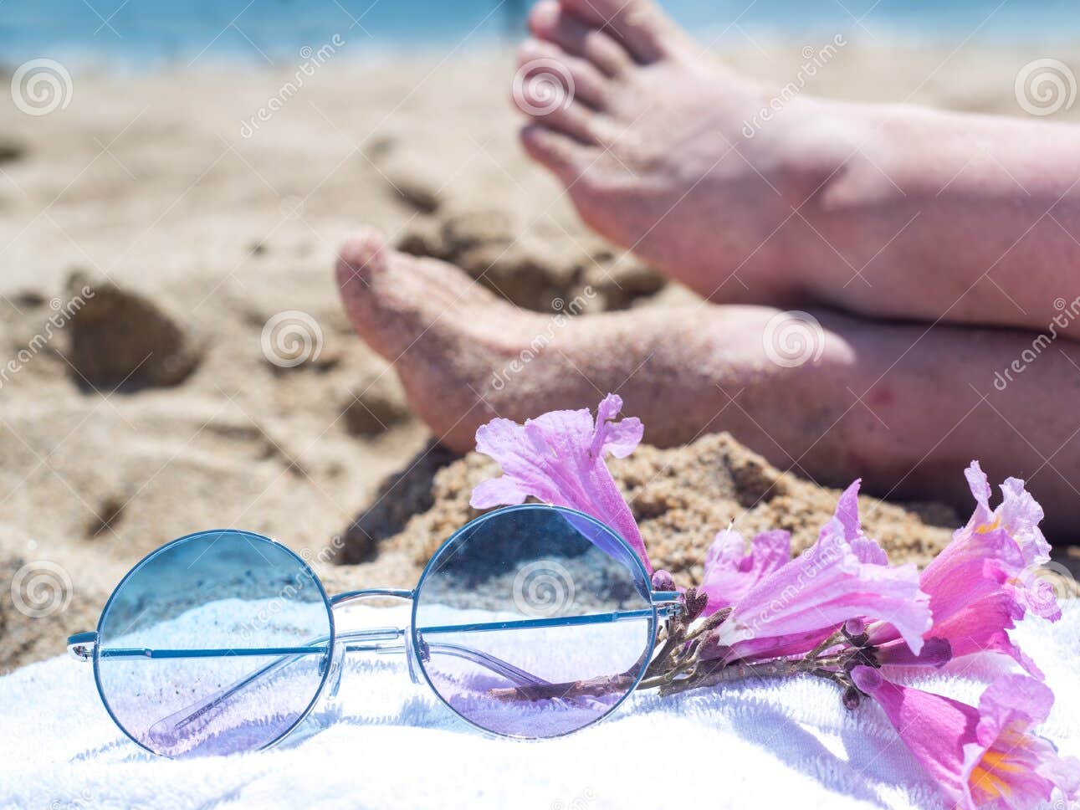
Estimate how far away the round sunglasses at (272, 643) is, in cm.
83.8
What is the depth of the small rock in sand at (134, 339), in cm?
115.7
